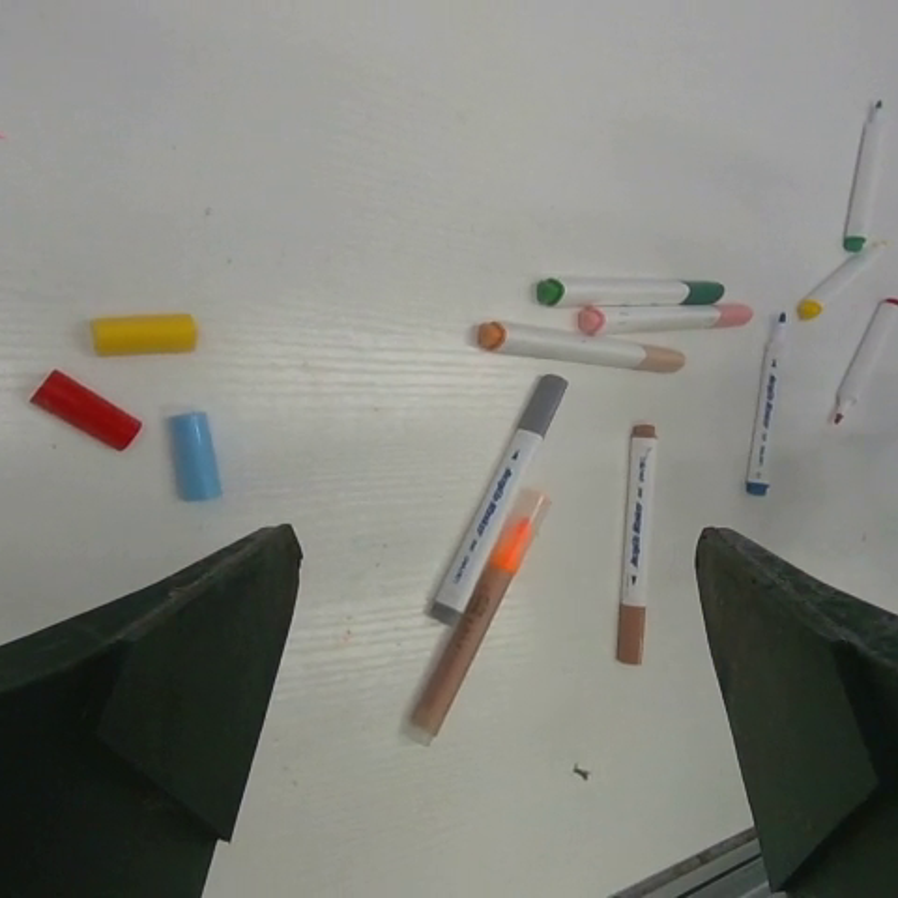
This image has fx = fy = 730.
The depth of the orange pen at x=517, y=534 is 33.0 cm.
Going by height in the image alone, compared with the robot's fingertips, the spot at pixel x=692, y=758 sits lower.
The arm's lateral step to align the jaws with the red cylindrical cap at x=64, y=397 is 13.7 cm to the left.
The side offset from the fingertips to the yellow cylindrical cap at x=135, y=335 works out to 12.1 cm to the left.
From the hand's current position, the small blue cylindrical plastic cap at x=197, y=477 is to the left.
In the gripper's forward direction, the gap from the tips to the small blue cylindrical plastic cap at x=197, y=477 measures 7.2 cm.
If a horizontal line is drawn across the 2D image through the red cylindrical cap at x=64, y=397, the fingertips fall below it.
